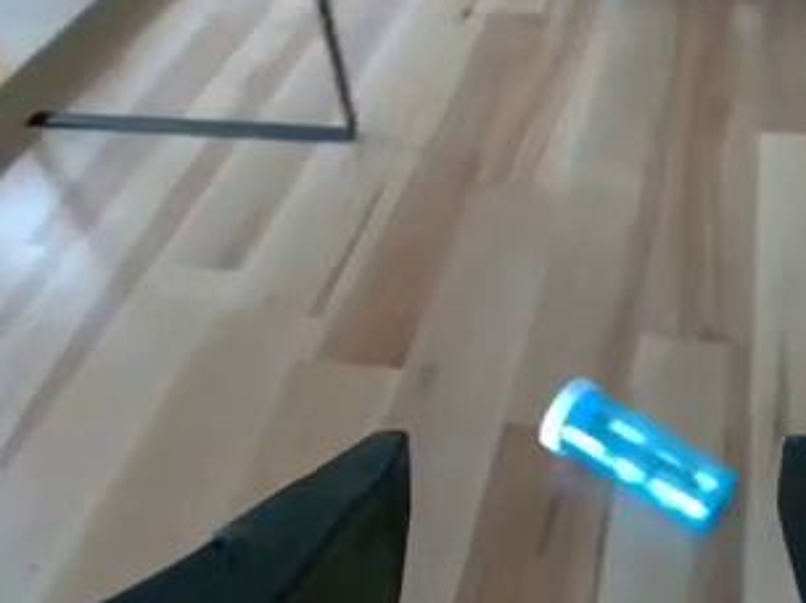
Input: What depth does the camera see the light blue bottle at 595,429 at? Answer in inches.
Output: The depth is 11.3 inches.
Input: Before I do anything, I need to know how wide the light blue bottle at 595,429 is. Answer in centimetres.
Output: It measures about 2.2 centimetres.
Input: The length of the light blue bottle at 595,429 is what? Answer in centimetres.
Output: Approximately 6.3 centimetres.
